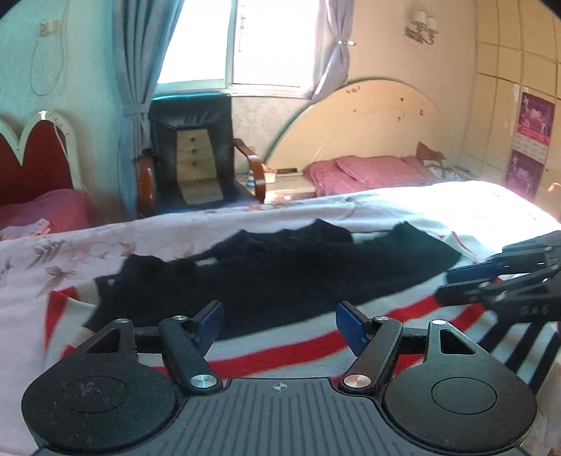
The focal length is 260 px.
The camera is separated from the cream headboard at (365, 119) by 1675mm.
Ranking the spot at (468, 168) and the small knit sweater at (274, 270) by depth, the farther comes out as the spot at (468, 168).
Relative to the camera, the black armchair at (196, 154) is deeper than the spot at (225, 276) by 1063mm.
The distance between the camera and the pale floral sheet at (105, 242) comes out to 262mm.
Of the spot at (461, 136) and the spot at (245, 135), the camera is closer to the spot at (245, 135).
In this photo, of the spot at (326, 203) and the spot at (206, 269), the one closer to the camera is the spot at (206, 269).
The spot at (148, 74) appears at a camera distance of 993mm.
